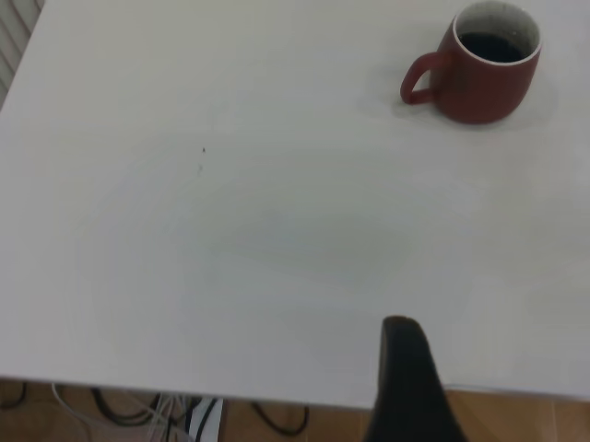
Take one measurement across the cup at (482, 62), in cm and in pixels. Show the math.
Physical span ≈ 8.8 cm
Opposite edges: (439, 47), (531, 79)
Span in pixels = √((531 - 439)² + (79 - 47)²) = 97 px
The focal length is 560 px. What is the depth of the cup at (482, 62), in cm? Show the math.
Distance from the camera = focal length · physical span / span in pixels = 560 · 8.8 / 97 = 50.8 cm
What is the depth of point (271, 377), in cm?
47.5
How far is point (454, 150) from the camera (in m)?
0.561
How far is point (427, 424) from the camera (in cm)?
8.4
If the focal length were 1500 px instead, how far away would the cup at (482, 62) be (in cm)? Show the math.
Distance from the camera = focal length · physical span / span in pixels = 1500 · 8.8 / 97 = 136.1 cm
